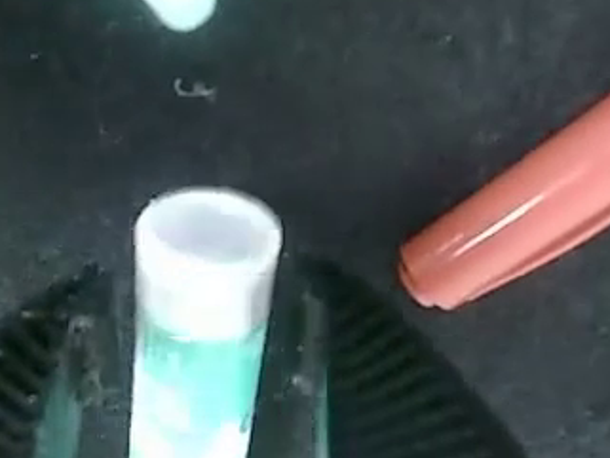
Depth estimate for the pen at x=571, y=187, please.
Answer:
12.7cm.
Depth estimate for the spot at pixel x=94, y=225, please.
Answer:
13.5cm.
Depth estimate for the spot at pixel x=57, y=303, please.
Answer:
11.5cm.
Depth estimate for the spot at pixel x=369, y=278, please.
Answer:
14.4cm.
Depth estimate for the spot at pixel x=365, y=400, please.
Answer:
10.3cm.
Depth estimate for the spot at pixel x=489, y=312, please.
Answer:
14.8cm.
